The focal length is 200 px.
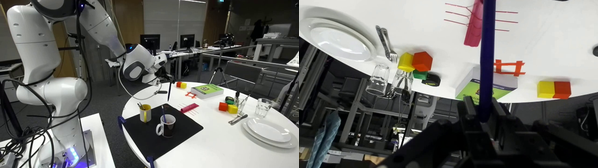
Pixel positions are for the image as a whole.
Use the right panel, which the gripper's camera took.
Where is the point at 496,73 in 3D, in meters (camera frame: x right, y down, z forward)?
(0.178, -0.037, 0.727)

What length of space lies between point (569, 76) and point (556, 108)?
2.71 m

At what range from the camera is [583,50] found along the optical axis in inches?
21.24

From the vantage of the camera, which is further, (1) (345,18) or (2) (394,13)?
(1) (345,18)

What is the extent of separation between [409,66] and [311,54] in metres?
1.87

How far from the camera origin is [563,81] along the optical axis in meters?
0.72

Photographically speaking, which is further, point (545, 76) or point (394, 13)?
point (545, 76)

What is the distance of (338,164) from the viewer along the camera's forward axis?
318.1cm

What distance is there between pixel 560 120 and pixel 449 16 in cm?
367.4

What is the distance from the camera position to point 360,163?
3.26 metres

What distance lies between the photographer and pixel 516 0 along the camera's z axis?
420 millimetres

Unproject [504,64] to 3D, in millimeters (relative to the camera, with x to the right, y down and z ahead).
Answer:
(190, -65, 674)

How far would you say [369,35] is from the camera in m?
0.63

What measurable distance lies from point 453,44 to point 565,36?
0.30 m

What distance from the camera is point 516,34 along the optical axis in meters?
0.52

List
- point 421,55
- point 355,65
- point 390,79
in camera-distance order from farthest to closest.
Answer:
1. point 390,79
2. point 355,65
3. point 421,55

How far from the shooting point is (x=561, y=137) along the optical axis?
110mm

